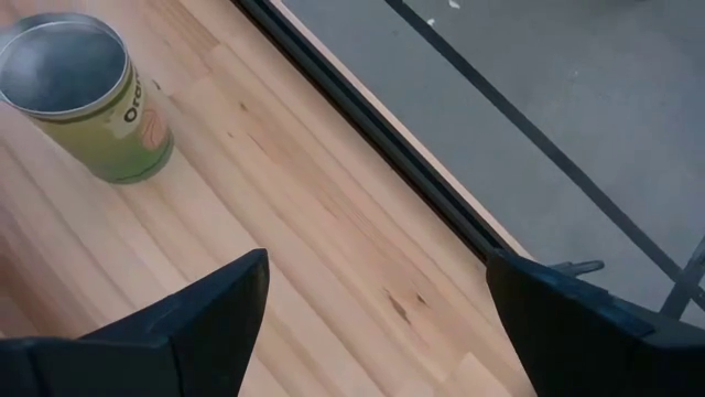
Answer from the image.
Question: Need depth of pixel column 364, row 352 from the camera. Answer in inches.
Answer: 11 inches

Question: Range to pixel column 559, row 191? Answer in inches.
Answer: 58 inches

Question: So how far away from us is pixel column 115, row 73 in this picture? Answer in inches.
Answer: 8 inches

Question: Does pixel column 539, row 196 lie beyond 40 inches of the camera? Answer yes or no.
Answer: yes

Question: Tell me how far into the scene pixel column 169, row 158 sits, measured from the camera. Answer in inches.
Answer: 12 inches

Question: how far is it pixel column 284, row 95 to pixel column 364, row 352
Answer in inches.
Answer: 9 inches

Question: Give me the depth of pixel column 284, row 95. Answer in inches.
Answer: 13 inches

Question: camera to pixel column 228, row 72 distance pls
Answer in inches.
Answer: 13 inches

